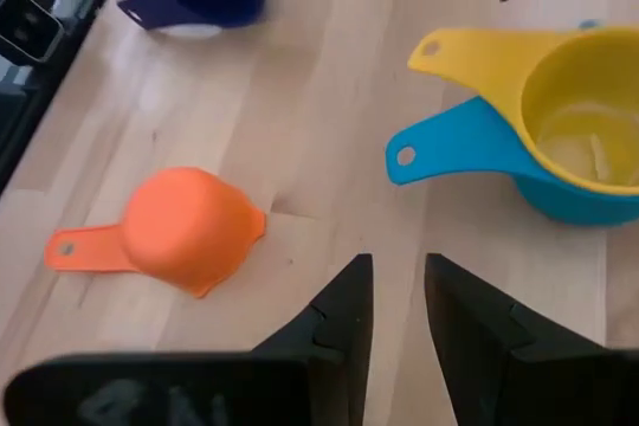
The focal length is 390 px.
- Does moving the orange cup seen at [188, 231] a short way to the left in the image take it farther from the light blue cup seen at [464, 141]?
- yes
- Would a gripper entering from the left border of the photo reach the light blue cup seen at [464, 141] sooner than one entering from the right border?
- no
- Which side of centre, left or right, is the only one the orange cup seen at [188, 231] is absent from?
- right
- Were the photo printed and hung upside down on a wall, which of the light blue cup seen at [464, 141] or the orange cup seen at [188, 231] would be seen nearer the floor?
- the light blue cup
